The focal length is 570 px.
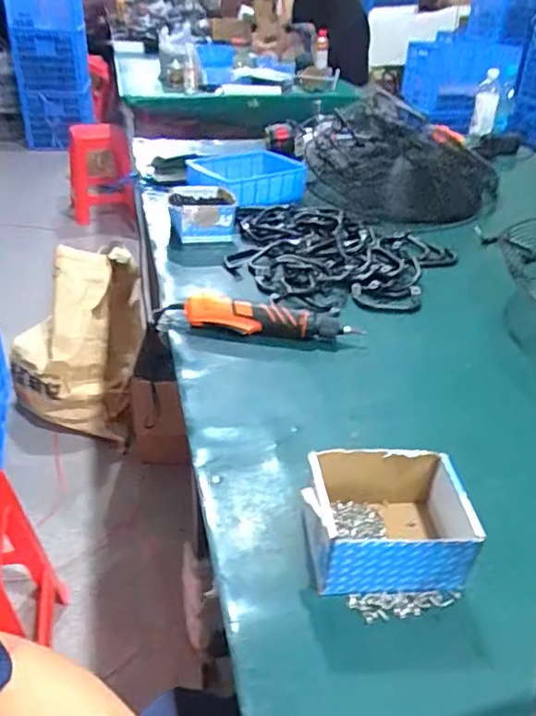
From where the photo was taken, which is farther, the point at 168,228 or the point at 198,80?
the point at 198,80

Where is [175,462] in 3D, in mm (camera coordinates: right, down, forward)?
(-253, 283, 1556)

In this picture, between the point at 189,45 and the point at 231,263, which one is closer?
the point at 231,263

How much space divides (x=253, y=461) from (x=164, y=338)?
1.049 m

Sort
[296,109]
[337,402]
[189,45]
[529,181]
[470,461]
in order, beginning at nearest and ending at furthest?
[470,461], [337,402], [529,181], [189,45], [296,109]

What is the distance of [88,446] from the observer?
1.644 meters

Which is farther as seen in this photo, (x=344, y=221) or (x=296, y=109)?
(x=296, y=109)

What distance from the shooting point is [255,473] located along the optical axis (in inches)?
24.13

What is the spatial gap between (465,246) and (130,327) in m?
0.989

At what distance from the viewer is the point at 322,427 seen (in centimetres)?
68.7

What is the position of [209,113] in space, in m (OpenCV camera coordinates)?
(-0.256, -1.067, 2.499)

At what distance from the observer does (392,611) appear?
48.3cm

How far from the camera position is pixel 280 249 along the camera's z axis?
103.2cm

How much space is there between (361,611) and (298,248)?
0.677m

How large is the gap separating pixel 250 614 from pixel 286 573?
0.050m

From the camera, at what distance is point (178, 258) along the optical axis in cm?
109.0

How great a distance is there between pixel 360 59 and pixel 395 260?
78.75 inches

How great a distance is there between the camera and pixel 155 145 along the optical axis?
160.3cm

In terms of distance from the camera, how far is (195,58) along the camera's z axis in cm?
216.7

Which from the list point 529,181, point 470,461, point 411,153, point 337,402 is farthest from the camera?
point 529,181

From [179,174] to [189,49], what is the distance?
1087mm

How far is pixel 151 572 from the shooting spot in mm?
1309

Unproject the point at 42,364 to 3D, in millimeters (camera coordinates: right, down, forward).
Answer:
(-619, 17, 1573)
